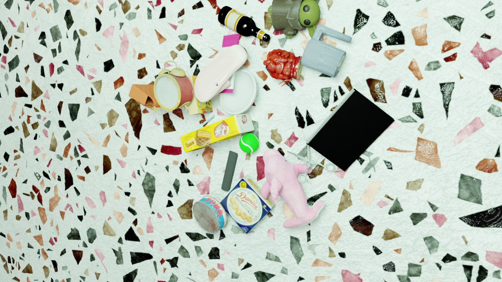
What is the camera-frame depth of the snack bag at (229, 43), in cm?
118.1
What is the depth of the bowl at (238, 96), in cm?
117.3
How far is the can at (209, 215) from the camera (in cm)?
127.2
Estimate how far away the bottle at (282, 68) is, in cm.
108.9
